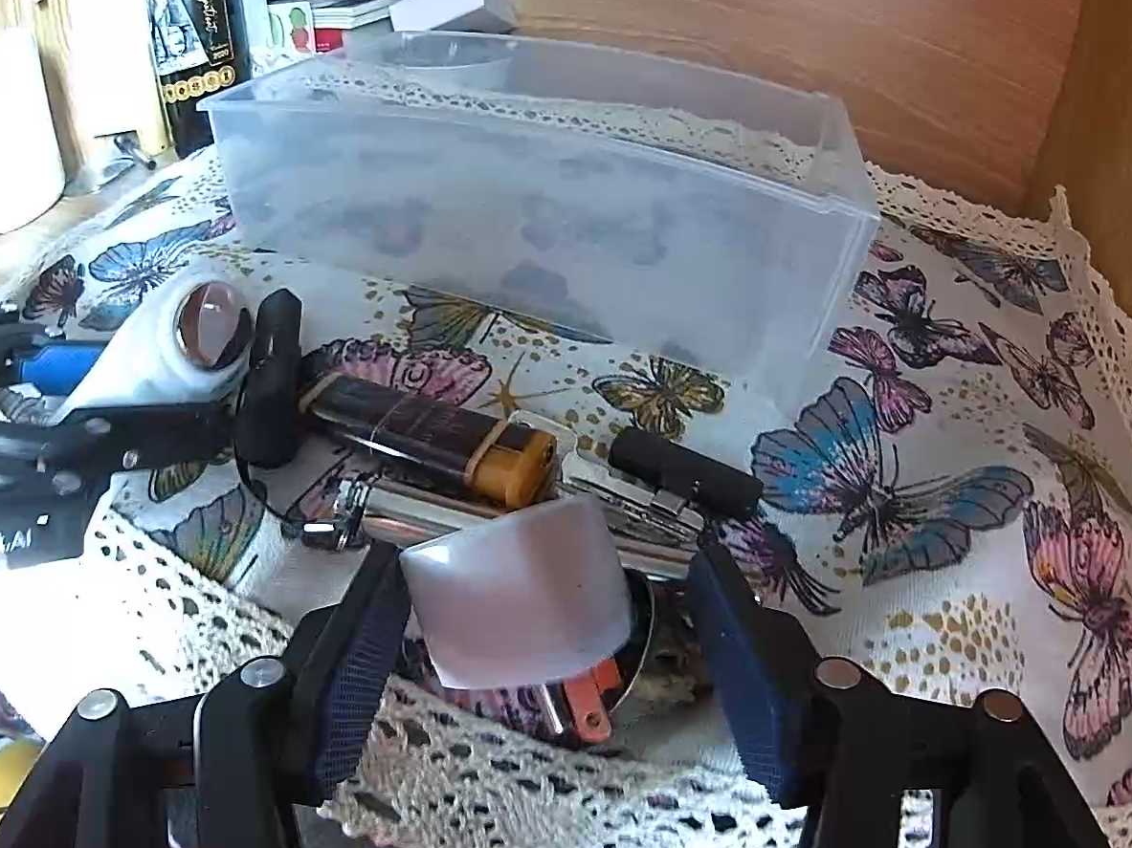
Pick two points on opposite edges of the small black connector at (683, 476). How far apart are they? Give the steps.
Physical span: about 4.5 cm
Edge pixels: (610, 445), (759, 509)
Span in the image = sqrt((759 - 610)^2 + (509 - 445)^2) = 162 px
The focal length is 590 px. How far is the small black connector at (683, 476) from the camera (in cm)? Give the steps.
Depth = focal length * physical span / span in the image = 590 * 4.5 / 162 = 16.4 cm
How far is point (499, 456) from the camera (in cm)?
14.3
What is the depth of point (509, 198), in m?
0.176
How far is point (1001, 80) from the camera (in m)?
0.283
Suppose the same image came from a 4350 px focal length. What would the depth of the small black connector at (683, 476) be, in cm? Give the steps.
Depth = focal length * physical span / span in the image = 4350 * 4.5 / 162 = 120.8 cm
